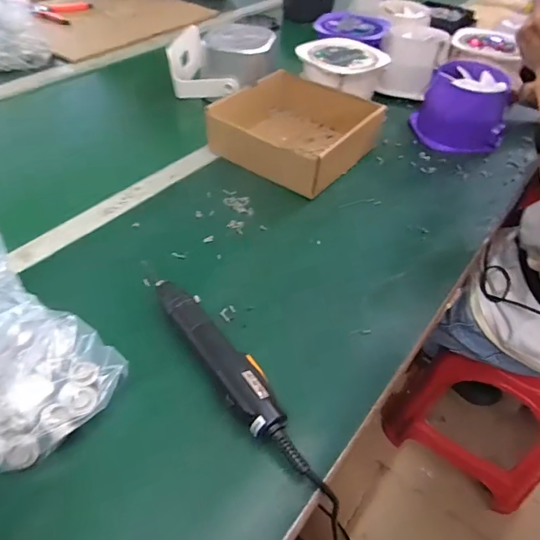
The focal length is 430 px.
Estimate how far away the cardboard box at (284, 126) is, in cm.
66.9
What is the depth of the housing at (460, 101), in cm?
71.3
